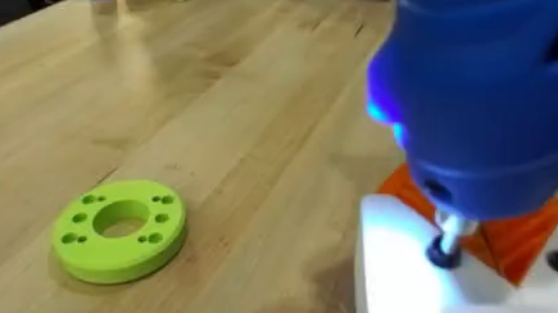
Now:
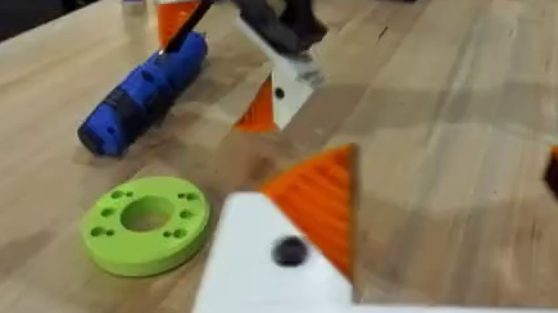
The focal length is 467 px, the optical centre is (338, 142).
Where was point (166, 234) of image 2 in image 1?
[140, 239]
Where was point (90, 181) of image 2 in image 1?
[59, 186]
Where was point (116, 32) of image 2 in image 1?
[85, 32]
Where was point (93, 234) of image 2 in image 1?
[64, 240]
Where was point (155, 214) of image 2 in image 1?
[130, 219]
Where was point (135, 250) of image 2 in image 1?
[109, 256]
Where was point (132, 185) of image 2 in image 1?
[104, 189]
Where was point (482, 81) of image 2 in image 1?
hidden
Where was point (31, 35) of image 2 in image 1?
out of view
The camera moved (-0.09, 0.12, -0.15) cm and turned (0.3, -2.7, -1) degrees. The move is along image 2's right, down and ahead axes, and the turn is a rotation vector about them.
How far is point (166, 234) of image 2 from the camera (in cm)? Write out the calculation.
In image 1: (140, 239)
Lens distortion: small
With the camera's turn undone = (140, 239) rotated by (-0.3, 2.7, 1) degrees = (164, 237)
Parallax in y = 237 - 234 = 3 px, too small to triangulate
Depth ~ 33.9 cm
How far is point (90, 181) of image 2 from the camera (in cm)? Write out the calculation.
In image 1: (59, 186)
Lens distortion: small
With the camera's turn undone = (59, 186) rotated by (-0.3, 2.7, 1) degrees = (87, 183)
Parallax in x = 87 - 90 = -3 px, too small to triangulate
Depth ~ 40.4 cm
